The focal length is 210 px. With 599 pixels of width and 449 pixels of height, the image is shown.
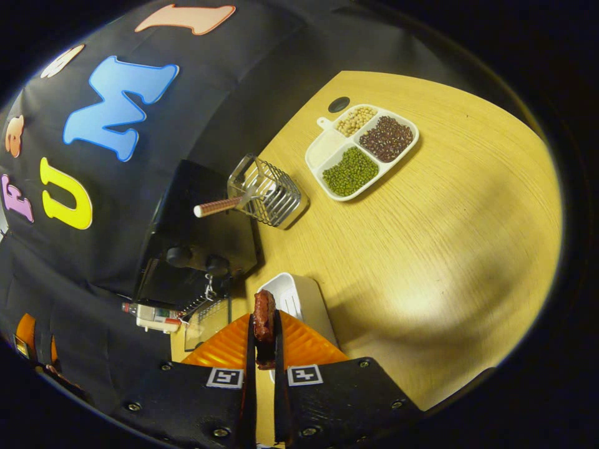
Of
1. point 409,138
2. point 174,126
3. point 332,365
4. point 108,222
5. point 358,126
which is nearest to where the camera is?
point 332,365

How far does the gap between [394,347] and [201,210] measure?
24.8 cm

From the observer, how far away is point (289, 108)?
0.409 m

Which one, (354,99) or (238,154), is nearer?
(354,99)

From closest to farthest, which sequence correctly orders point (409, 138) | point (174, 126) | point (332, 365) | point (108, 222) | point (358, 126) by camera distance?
point (332, 365) < point (409, 138) < point (358, 126) < point (174, 126) < point (108, 222)

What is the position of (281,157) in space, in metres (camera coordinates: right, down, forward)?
(-0.034, -0.160, 0.399)

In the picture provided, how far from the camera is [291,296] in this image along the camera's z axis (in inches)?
9.15

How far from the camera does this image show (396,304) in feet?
0.510

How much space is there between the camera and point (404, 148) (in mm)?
190

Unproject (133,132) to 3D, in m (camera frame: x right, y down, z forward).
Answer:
(-0.396, -0.274, 0.319)

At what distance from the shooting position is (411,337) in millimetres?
129

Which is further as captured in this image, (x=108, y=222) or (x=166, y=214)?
(x=108, y=222)

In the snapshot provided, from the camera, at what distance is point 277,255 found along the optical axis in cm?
30.4

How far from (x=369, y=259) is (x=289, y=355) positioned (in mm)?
143

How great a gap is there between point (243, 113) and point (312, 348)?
0.496 metres

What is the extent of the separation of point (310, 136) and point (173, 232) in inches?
11.89

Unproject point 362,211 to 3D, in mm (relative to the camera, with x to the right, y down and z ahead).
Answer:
(73, -17, 222)

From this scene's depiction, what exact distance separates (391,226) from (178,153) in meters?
0.495

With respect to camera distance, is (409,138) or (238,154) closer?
(409,138)

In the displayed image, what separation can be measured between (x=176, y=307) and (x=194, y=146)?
1.474 feet

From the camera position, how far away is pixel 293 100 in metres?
0.396

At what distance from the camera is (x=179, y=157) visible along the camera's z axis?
1.361ft

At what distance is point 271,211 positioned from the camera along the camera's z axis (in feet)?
0.983
